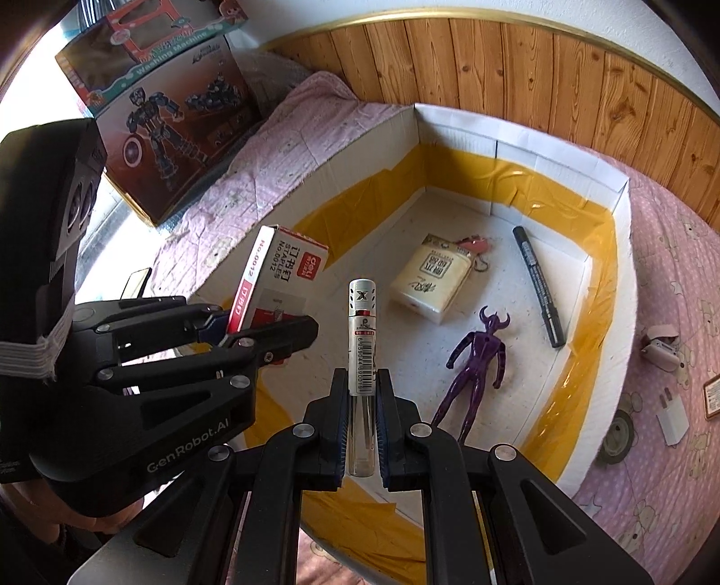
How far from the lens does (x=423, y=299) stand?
224 millimetres

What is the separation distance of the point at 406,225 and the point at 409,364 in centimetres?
15.9

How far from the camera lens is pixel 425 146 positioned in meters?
0.262

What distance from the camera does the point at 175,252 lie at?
41.2 cm

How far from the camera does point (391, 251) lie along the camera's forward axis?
288 mm

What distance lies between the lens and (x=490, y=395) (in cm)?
19.5

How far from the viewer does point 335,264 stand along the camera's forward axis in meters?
0.272

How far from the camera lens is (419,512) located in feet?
0.534

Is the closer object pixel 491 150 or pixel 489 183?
pixel 491 150

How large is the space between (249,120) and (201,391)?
80.4 cm

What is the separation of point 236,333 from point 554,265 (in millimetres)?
285

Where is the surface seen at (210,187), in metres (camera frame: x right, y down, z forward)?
(-0.318, -0.252, 0.491)

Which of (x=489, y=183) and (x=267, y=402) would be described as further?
(x=489, y=183)

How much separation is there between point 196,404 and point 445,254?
0.736 feet

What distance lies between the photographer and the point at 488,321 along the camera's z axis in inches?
8.42

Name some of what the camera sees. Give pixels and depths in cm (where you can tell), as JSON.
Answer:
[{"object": "tissue pack", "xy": [431, 279], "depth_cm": 23.0}, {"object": "white charger", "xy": [672, 418]}, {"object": "wooden headboard", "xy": [495, 59]}, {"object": "container", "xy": [625, 251]}, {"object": "white lighter", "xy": [362, 324], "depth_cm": 10.7}, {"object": "black marker", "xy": [537, 288], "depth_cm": 21.7}]

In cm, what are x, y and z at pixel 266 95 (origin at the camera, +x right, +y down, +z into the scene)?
(-25.0, -56.5, 55.5)

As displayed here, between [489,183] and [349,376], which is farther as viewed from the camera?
[489,183]
